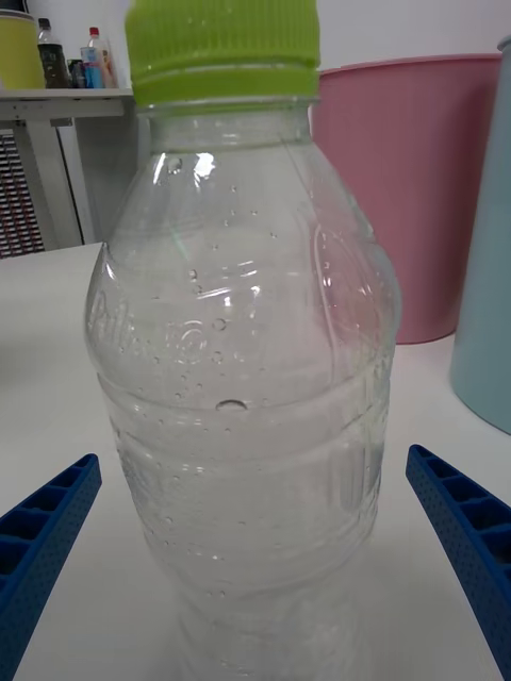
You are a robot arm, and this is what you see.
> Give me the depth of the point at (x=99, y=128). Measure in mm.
Looks like 1878 mm.
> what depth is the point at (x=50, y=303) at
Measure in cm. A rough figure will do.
53 cm or so.
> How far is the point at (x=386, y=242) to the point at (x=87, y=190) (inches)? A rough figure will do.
Around 104 in.
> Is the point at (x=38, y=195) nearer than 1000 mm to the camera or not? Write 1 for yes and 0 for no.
0
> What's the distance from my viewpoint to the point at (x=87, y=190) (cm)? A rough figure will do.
I'd say 256 cm.
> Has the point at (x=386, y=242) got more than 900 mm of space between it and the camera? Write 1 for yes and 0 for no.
0
